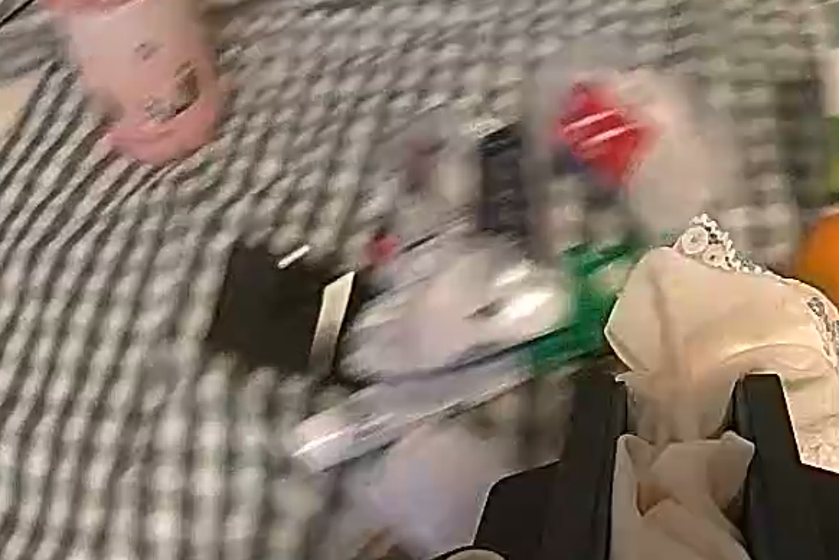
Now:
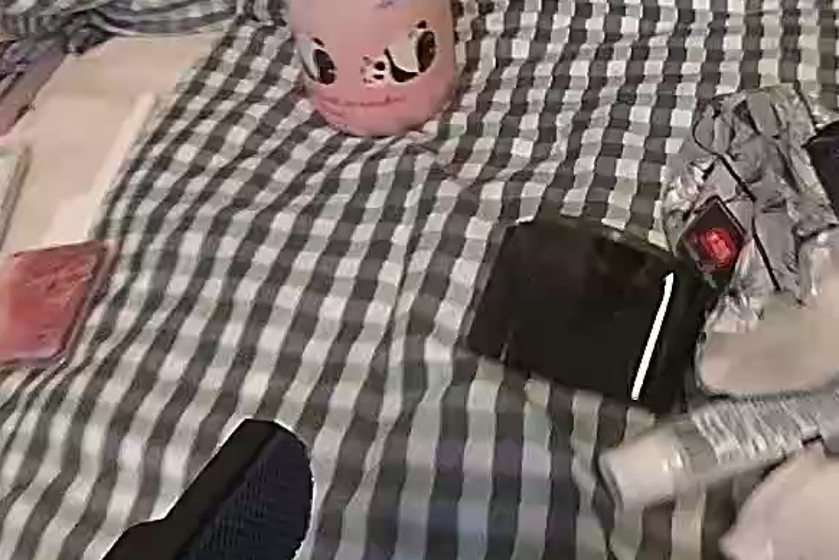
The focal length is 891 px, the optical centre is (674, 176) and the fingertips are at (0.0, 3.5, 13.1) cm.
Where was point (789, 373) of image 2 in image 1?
[416, 358]
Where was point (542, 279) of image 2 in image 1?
[248, 290]
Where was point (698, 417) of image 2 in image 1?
[361, 395]
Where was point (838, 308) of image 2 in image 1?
[437, 306]
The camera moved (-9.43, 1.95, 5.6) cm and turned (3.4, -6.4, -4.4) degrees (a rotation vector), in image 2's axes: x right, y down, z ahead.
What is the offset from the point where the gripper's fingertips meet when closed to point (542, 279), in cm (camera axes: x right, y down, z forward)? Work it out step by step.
Match in image 1: (248, 290)
Lens distortion: too large to triangulate
Estimated depth ≈ 27.6 cm
Right of the camera = (x − centre x) × depth ÷ focal length = (542 − 674) × 27.6 ÷ 891 = -4.1 cm
Down from the camera = (y − centre y) × depth ÷ focal length = (279 − 176) × 27.6 ÷ 891 = 3.2 cm
Offset = (right, down, depth) − fingertips = (-4.1, 3.2, 27.6) − (0.0, 3.5, 13.1) = (-4.1, -0.3, 14.5) cm
Between the fingers? no
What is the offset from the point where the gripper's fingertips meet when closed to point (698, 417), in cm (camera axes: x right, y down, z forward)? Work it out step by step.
Match in image 1: (361, 395)
Lens distortion: too large to triangulate
Estimated depth ≈ 26.2 cm
Right of the camera ≈ 0.7 cm
Down from the camera ≈ 7.3 cm
Offset = (right, down, depth) − fingertips = (0.7, 7.3, 26.2) − (0.0, 3.5, 13.1) = (0.7, 3.8, 13.1) cm
Between the fingers? no
